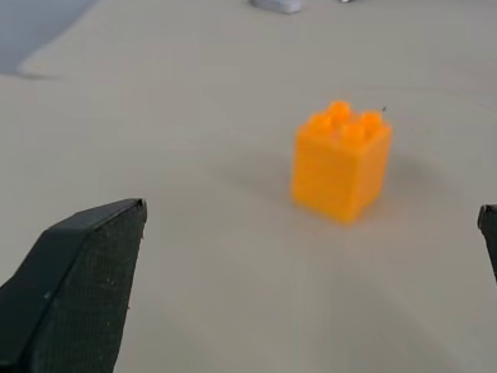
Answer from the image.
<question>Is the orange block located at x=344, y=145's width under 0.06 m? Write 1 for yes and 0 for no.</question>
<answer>1</answer>
